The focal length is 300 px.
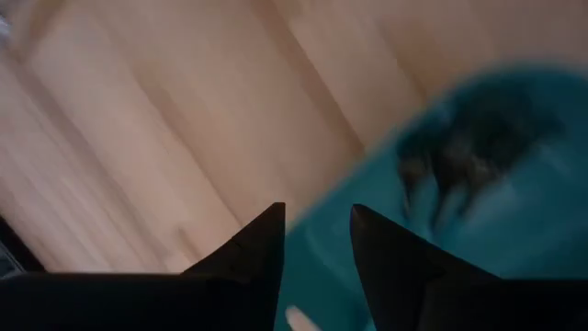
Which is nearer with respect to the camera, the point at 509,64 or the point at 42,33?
the point at 509,64

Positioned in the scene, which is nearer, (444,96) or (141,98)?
(444,96)

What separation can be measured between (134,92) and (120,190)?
0.388ft

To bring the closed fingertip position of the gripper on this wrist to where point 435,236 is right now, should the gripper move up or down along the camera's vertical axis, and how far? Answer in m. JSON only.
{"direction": "down", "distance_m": 0.029}

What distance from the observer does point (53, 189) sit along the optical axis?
1.207 feet

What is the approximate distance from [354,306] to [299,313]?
5.5 cm

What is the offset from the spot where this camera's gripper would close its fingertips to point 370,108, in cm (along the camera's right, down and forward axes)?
(4.0, -5.9, 8.9)

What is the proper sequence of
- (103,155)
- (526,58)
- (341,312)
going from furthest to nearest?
(103,155) → (341,312) → (526,58)

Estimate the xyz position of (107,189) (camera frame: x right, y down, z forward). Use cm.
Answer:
(-21.1, 2.4, 32.9)

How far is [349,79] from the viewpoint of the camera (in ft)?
0.643

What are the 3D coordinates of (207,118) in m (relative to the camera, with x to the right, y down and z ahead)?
(-0.074, -0.042, 0.246)

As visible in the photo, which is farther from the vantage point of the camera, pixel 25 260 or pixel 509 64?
pixel 25 260

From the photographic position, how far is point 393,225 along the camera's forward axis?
0.085 metres

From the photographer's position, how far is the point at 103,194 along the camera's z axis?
33.4 cm

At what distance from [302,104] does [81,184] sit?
29.3 cm

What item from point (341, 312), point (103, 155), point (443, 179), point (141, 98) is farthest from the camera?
point (103, 155)

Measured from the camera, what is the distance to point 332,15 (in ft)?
0.609

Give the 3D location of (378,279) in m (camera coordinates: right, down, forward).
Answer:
(0.022, 0.030, 0.081)

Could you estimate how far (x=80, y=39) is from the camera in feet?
0.864

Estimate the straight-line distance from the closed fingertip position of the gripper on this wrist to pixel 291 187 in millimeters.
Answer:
134

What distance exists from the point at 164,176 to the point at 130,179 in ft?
0.158

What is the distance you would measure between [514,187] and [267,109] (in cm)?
17.2

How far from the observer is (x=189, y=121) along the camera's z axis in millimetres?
254

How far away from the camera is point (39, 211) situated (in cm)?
39.9

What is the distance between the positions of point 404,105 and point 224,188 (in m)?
0.166

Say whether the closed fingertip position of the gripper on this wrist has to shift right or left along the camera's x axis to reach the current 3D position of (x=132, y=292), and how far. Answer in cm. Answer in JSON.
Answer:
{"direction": "left", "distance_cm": 2.9}

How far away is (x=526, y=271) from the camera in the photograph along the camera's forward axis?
0.196 m
